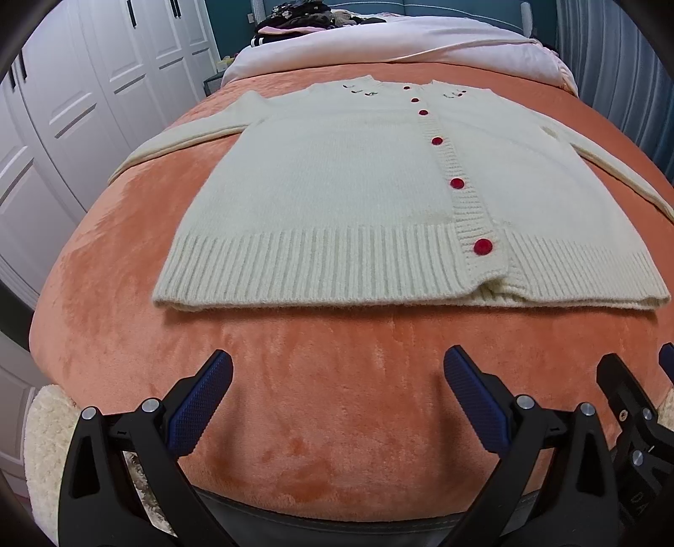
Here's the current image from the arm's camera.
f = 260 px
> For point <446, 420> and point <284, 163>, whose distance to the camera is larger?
Point <284, 163>.
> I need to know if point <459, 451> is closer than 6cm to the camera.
No.
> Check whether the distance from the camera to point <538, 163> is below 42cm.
Yes.
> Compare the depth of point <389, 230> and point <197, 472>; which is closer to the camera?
Point <197, 472>.
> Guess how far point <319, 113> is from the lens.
~32.7cm.
